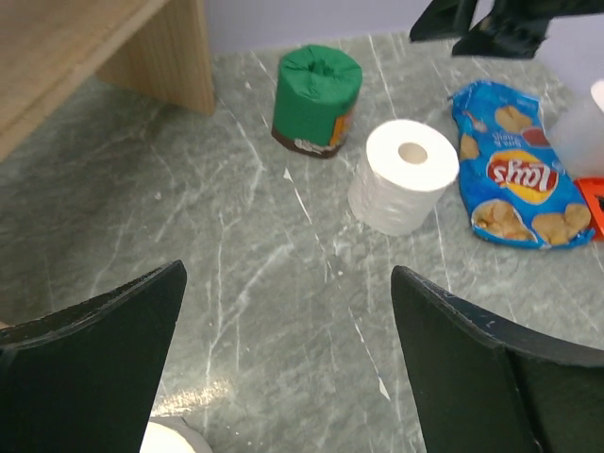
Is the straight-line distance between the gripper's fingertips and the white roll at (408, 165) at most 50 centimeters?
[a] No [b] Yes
[b]
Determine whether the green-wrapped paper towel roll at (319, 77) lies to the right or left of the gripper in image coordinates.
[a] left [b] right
[b]
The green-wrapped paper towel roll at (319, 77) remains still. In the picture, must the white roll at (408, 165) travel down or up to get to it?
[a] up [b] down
[a]
